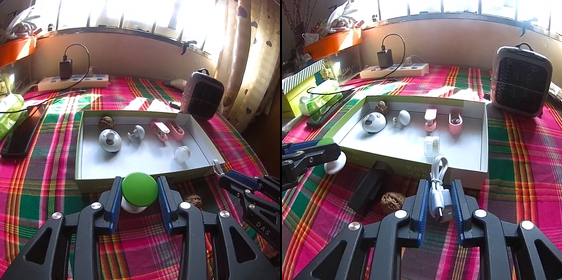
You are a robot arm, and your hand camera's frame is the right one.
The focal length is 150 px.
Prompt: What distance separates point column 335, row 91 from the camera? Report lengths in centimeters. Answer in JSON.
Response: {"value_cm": 39.8}

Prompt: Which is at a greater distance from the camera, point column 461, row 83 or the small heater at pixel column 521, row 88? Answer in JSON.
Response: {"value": "point column 461, row 83"}

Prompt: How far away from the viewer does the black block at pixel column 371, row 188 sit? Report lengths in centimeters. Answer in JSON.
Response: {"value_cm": 15.5}

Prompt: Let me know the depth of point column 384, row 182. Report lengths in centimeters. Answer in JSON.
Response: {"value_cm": 17.1}

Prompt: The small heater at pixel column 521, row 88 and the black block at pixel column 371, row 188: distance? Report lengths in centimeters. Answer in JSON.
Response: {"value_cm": 28.5}

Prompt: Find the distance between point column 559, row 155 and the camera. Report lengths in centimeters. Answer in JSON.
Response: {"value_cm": 18.1}

